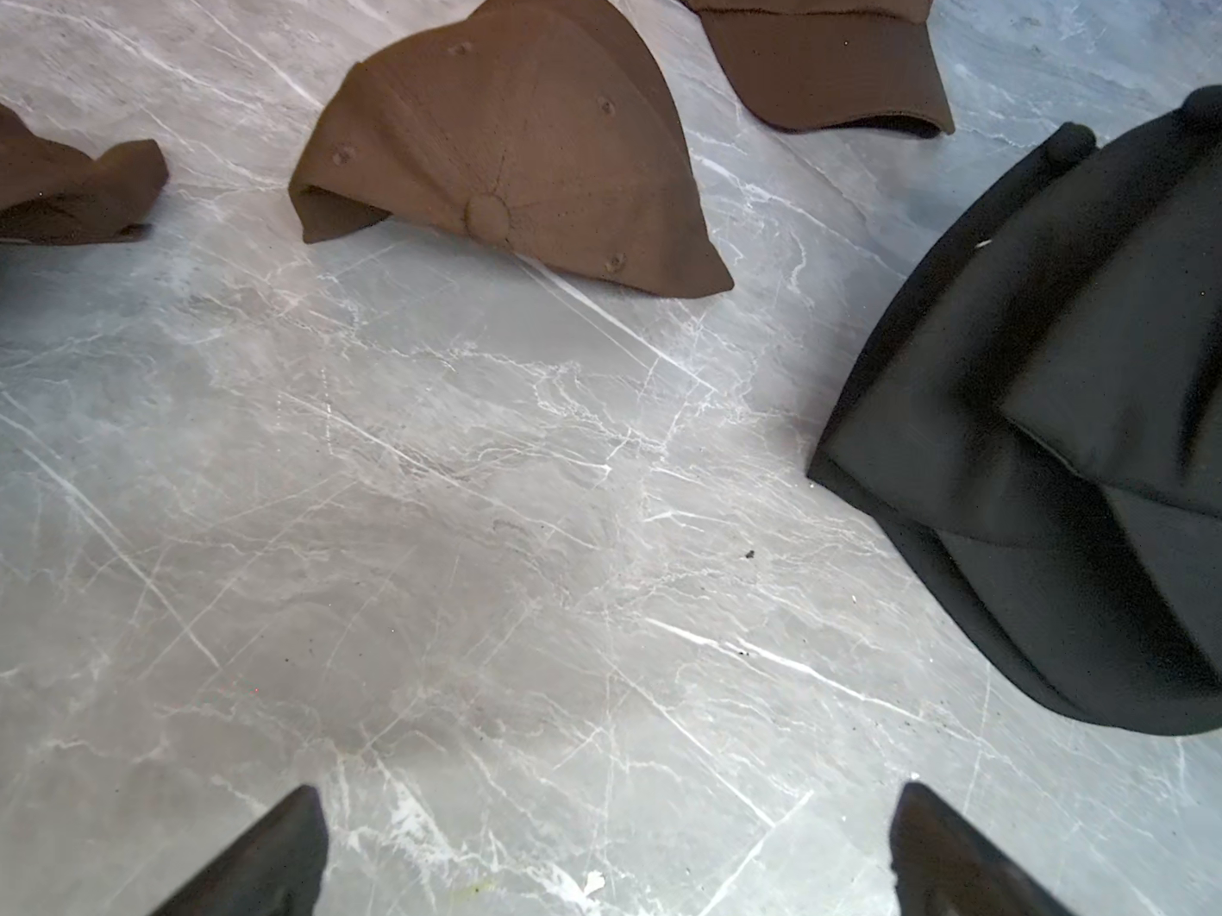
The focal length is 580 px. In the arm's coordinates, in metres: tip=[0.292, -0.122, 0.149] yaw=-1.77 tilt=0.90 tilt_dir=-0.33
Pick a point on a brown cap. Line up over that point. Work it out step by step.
Brown cap: at (504, 128)
Spot straight below the gripper: (557, 788)
Gap right in the picture ≈ -0.034 m
Gap up in the picture ≈ 0.203 m
Picture right, in the arm's axes = (cos(yaw), sin(yaw)) = (cos(-1.77), sin(-1.77)) = (-0.198, -0.980)
Picture up, in the arm's axes = (-sin(yaw), cos(yaw)) = (0.980, -0.198)
Move = gap right · picture right + gap up · picture up = -0.034 · (-0.198, -0.980) + 0.203 · (0.980, -0.198) = (0.206, -0.007) m
Target = tip + move = (0.292, -0.122) + (0.206, -0.007) = (0.498, -0.129) m
Length of the move = √(0.206² + (-0.007)²) = 0.206 m
Lined up to begin with (within 0.02 m)? 0.206 ≥ 0.02, so no
